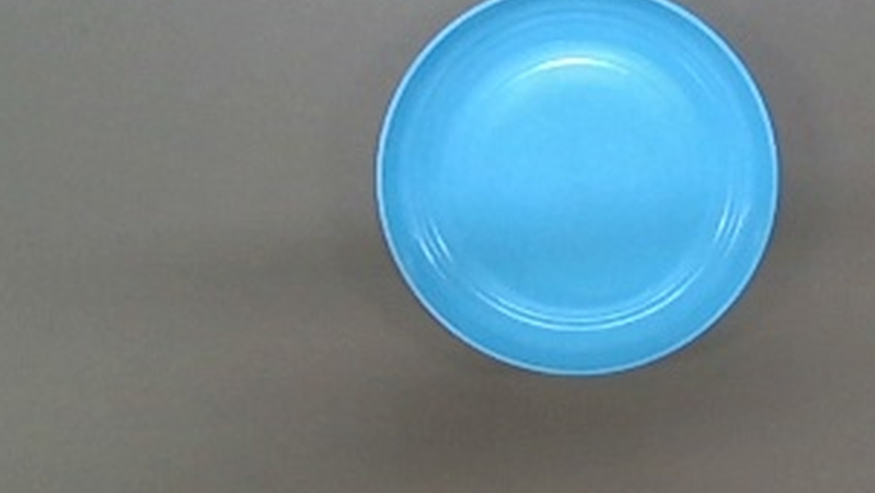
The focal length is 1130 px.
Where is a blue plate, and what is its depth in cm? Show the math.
Location: (578, 134)
Edges: (378, 176), (775, 176)
Apparent span = 775 − 378 = 397 px
True span ≈ 19.6 cm
Depth = focal length × true span ÷ apparent span = 1130 × 19.6 ÷ 397 = 55.8 cm
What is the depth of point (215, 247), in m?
0.578
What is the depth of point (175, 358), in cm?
58.8
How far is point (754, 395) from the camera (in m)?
0.603
